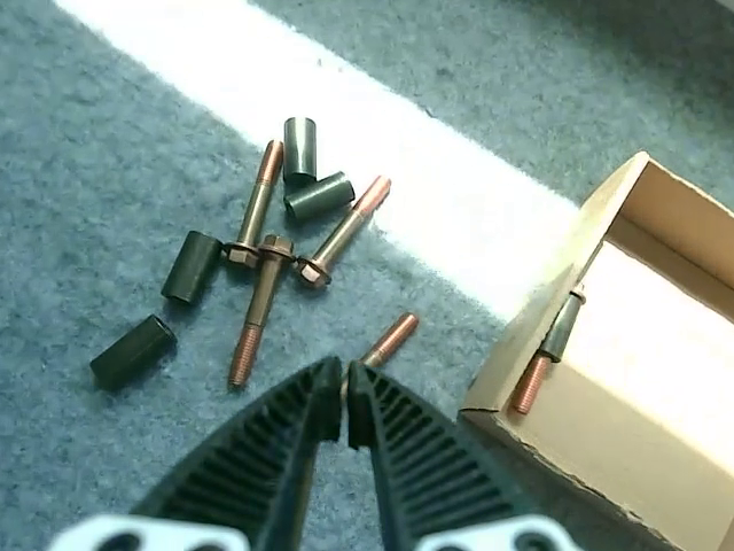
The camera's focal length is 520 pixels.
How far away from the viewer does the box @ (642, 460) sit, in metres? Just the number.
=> 0.260
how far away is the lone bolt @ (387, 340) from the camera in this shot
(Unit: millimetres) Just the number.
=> 254
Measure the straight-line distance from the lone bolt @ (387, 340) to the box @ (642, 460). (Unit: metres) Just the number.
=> 0.142
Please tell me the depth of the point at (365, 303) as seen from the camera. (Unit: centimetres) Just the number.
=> 26.4
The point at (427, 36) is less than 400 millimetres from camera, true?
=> Yes.
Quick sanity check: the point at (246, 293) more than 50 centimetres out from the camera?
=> No.
